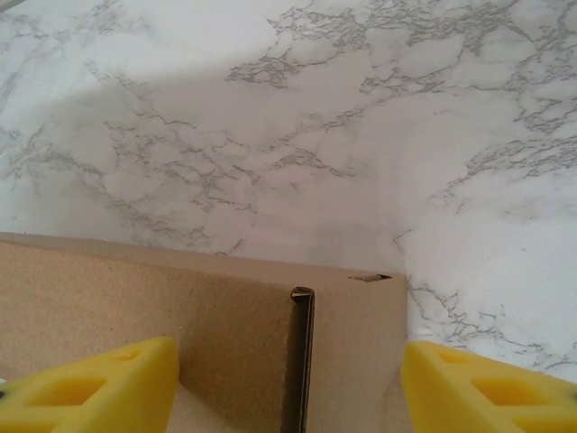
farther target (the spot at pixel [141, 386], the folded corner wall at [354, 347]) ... folded corner wall at [354, 347]
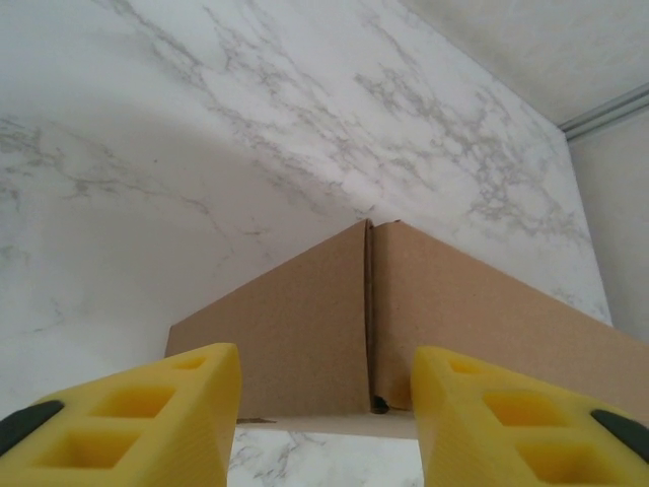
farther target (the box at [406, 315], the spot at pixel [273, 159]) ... spot at pixel [273, 159]
